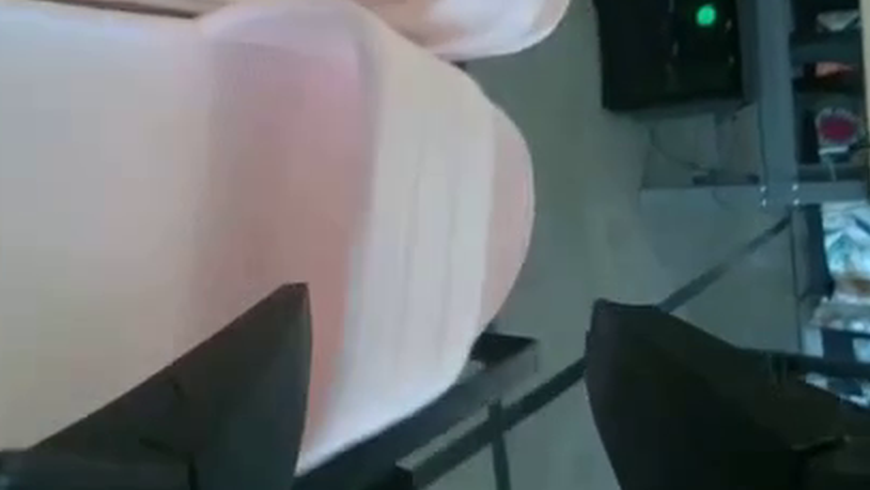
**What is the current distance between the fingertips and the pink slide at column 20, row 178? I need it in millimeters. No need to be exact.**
78

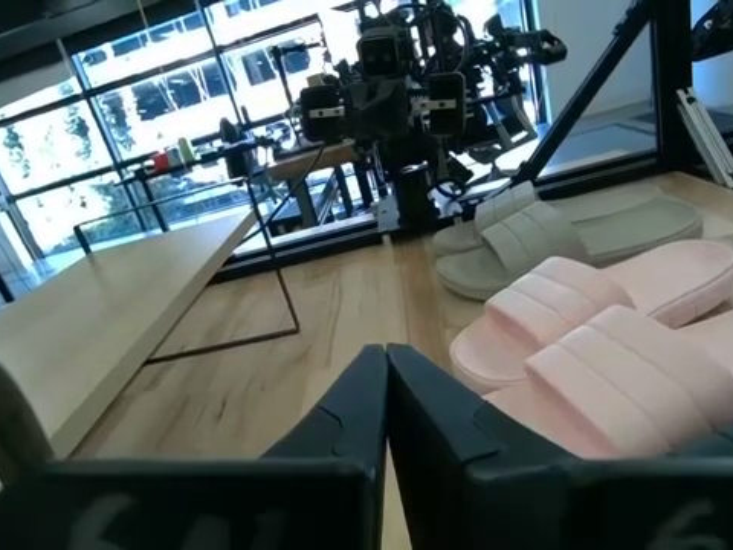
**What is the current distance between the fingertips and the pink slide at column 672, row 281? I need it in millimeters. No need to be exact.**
381

